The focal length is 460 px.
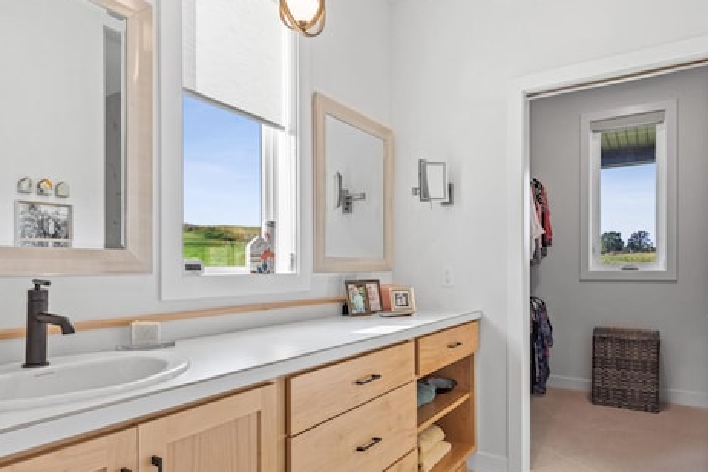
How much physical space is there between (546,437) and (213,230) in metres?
2.46

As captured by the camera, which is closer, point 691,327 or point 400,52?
point 400,52

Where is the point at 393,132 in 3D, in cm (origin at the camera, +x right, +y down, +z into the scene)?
(25, -65, 292)

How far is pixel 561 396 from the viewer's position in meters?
3.79

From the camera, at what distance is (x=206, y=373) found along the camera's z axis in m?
1.15

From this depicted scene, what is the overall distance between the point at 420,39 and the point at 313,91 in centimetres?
91

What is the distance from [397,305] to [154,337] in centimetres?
129

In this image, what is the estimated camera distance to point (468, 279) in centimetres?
260

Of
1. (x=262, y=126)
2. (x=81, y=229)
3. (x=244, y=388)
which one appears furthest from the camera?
(x=262, y=126)

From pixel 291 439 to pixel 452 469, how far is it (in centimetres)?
131

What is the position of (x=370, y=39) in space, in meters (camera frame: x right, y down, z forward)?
(0.10, -1.17, 2.80)

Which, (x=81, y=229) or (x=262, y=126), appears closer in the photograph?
(x=81, y=229)

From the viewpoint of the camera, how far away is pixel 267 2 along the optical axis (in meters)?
2.19

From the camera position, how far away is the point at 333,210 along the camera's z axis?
2.48m

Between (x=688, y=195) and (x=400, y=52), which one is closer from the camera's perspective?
(x=400, y=52)

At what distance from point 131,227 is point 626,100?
153 inches

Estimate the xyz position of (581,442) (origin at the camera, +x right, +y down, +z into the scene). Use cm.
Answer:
(145, 131, 281)

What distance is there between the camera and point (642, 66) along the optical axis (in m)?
2.17

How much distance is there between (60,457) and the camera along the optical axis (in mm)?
846

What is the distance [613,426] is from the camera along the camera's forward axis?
3.06 m

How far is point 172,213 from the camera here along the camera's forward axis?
169 cm

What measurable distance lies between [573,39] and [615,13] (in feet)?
0.68

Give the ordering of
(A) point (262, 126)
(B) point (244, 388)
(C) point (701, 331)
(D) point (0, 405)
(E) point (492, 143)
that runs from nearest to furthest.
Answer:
(D) point (0, 405) → (B) point (244, 388) → (A) point (262, 126) → (E) point (492, 143) → (C) point (701, 331)
